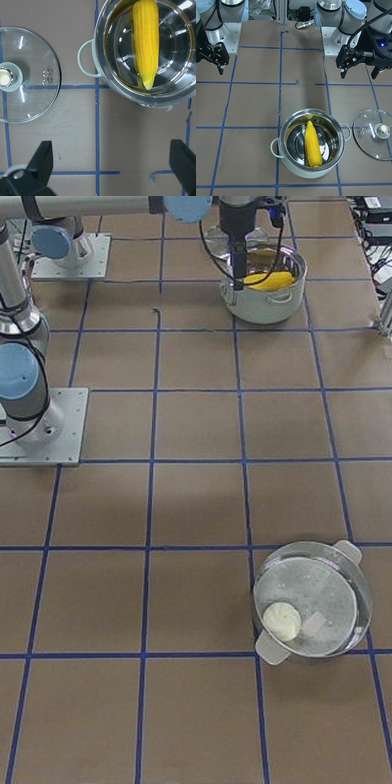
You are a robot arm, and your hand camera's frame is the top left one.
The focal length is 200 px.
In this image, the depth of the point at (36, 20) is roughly 47.4 centimeters.
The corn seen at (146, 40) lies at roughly 39.8 centimeters from the camera.
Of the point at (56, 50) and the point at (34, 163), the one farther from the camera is the point at (56, 50).
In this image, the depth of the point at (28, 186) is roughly 8.9 centimeters.
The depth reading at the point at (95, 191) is 54.3 centimeters.
